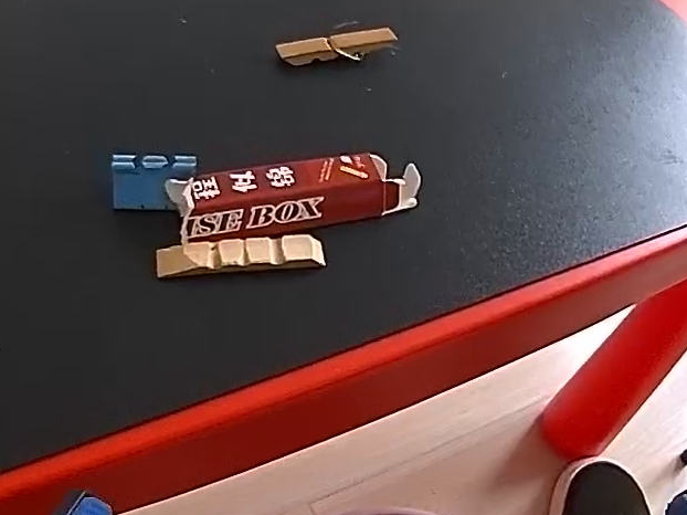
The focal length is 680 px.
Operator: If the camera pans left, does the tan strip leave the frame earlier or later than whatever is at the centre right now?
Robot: Later
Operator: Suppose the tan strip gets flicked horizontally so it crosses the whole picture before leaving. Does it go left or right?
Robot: Right
